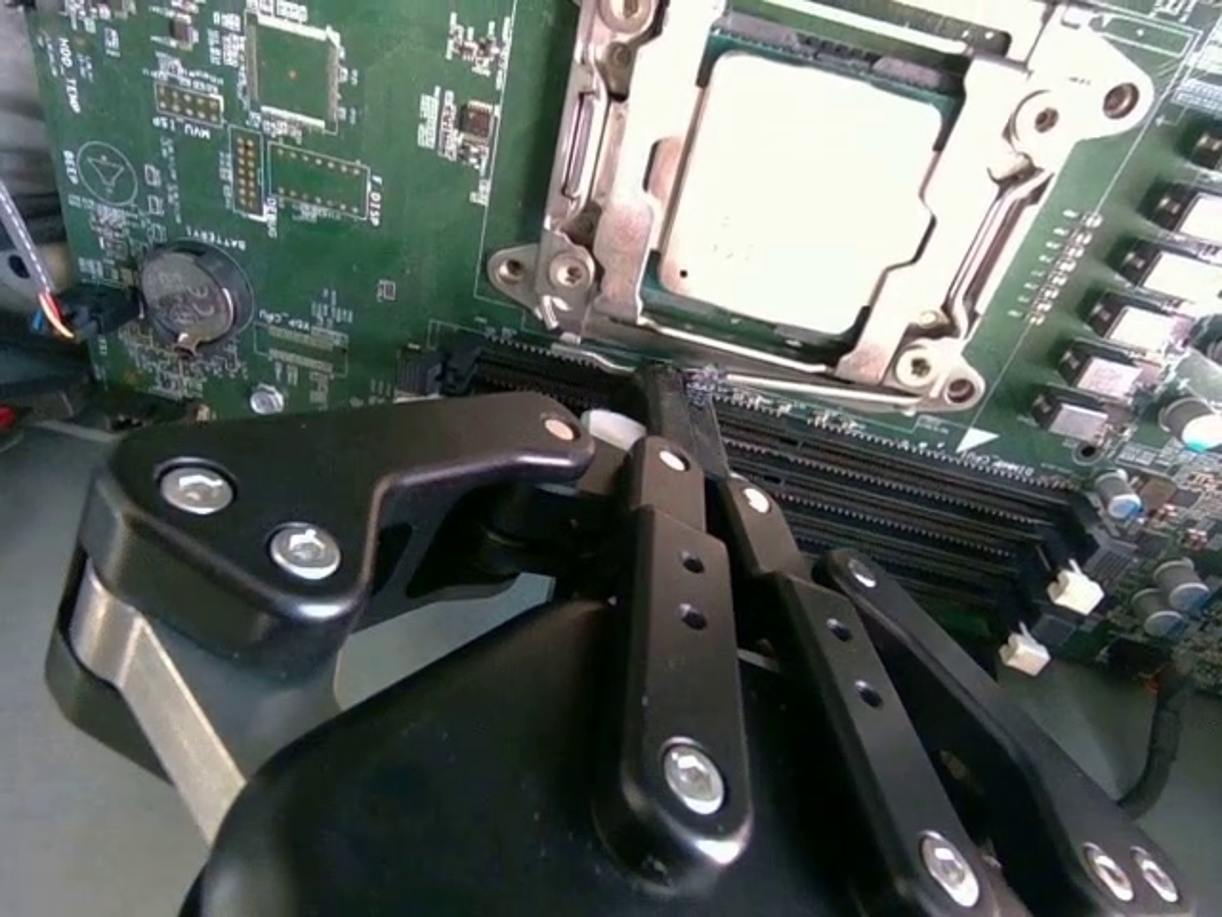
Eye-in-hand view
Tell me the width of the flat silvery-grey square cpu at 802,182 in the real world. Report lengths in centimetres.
Approx. 4.3 cm
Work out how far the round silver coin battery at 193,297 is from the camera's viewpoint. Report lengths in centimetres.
Approx. 15.8 cm
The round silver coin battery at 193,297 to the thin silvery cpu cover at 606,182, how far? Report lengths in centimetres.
Approx. 9.2 cm
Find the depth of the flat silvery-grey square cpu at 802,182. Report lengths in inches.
Approx. 5.1 in
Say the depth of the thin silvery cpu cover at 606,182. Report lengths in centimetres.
Approx. 13.4 cm
